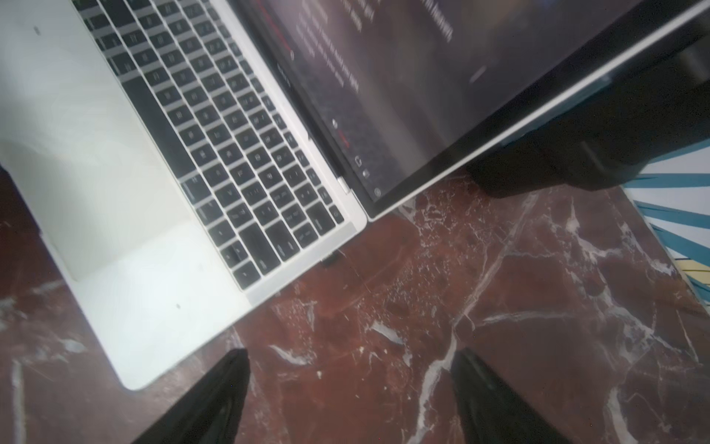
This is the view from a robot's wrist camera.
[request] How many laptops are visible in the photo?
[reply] One
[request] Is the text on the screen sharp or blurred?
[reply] Blurred
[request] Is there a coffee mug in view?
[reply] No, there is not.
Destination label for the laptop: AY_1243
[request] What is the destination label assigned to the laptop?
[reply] AY_1243
[request] Could you estimate how far the laptop at (x=114, y=153) is from the camera (centimeters)? Just the number.
[reply] 19.9
[request] Camera distance of pixel (x=629, y=111) (centimeters)? Just the number.
[reply] 13.5
